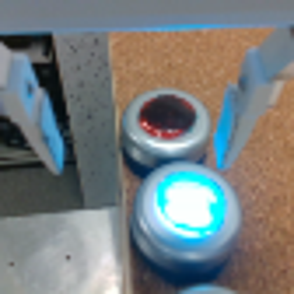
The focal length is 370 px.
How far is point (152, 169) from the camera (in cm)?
26.9
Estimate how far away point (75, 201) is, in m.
1.664
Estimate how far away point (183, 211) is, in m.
0.215
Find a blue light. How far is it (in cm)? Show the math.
Location: (190, 204)
Endpoints: (159, 204), (222, 204)
Apparent span = 222 - 159 = 63 px
True span ≈ 3.8 cm
Distance from the camera = focal length · true span / apparent span = 370 · 3.8 / 63 = 22.3 cm
